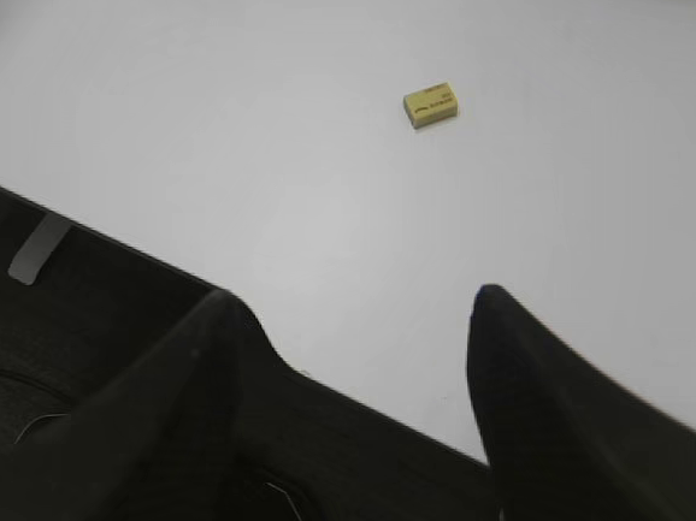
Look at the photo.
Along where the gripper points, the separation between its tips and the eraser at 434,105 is 280 mm.
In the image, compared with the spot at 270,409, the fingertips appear higher.
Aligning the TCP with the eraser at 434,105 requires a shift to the right.
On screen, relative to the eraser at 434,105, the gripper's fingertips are lower.
